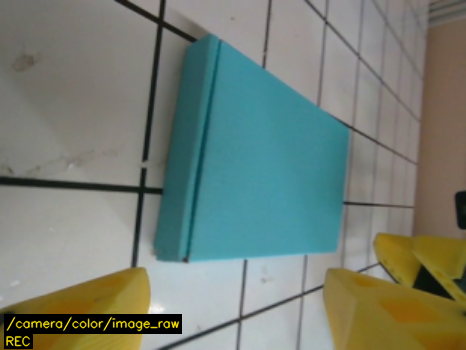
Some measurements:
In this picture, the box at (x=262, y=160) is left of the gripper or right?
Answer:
Right
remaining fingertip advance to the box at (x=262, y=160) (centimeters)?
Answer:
11.5 centimeters
